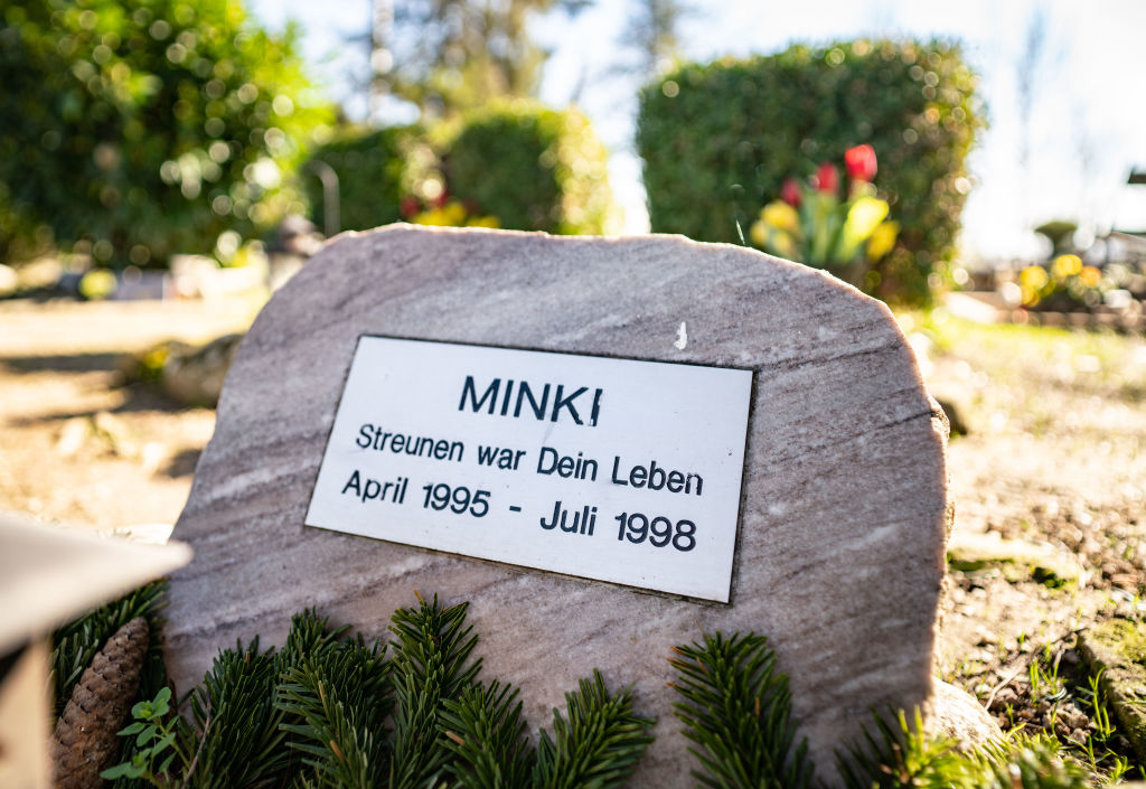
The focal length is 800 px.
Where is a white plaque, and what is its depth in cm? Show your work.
Position in the image: (543, 461)
Edge pixels: (330, 433), (739, 485)
Size in pixels = sqrt((739 - 330)^2 + (485 - 433)^2) = 412 px
Real size ≈ 13.3 cm
Depth = focal length * real size / size in pixels = 800 * 13.3 / 412 = 25.8 cm
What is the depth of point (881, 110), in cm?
77.0
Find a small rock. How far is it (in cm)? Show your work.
Position in the image: (198, 370)
Edge pixels: (168, 396), (242, 337)
Size in pixels = sqrt((242 - 168)^2 + (396 - 337)^2) = 95 px
Real size ≈ 7.9 cm
Depth = focal length * real size / size in pixels = 800 * 7.9 / 95 = 66.5 cm
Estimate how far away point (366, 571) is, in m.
0.264
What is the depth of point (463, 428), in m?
0.271
